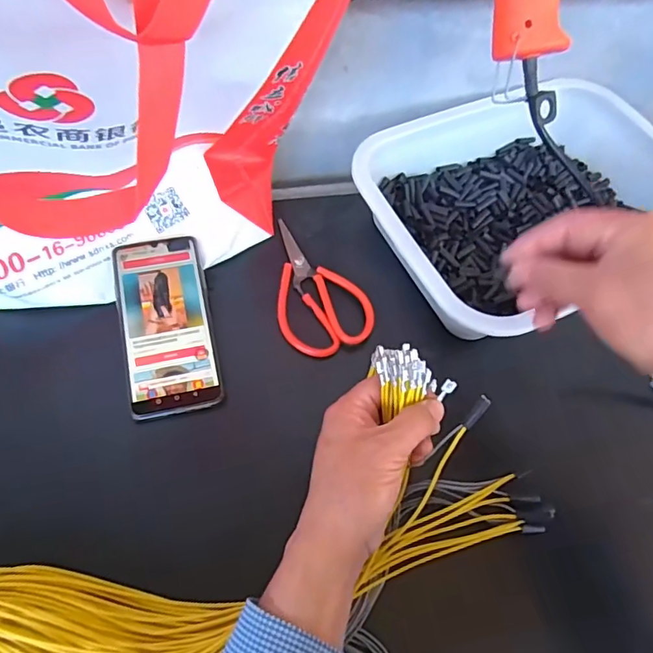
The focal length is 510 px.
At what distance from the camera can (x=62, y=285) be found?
17.81 inches

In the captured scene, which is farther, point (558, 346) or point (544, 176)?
point (544, 176)

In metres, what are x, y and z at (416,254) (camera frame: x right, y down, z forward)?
(0.076, -0.061, 0.435)

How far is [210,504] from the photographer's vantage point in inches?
16.51

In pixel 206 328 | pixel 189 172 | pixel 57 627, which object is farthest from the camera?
pixel 189 172

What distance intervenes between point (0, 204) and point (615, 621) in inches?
20.30

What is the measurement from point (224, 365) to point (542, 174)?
40.1cm

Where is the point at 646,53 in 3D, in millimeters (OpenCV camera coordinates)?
(353, -302, 565)

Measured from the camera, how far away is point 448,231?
1.718 feet

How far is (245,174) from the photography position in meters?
0.518

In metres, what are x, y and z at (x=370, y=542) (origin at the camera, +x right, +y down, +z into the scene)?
(0.029, 0.140, 0.333)

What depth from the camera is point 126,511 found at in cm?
39.0

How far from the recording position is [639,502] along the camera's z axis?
42.4cm

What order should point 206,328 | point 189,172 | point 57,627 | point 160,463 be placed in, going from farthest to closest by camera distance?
point 189,172 → point 206,328 → point 160,463 → point 57,627

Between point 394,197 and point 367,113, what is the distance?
12.5 centimetres

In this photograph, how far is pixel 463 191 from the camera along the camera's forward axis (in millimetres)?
548

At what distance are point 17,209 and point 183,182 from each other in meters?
0.283

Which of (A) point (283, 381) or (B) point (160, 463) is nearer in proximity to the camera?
(B) point (160, 463)

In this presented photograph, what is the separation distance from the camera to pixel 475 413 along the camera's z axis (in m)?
0.350

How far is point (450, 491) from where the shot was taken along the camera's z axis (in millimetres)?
398

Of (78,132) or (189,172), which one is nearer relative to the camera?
(78,132)

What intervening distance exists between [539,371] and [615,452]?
0.090 metres

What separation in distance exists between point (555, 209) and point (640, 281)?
27.3cm
